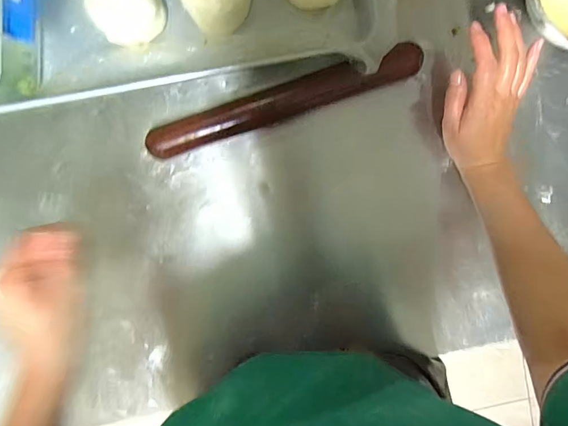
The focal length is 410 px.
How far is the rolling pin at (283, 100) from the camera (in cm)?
46.8
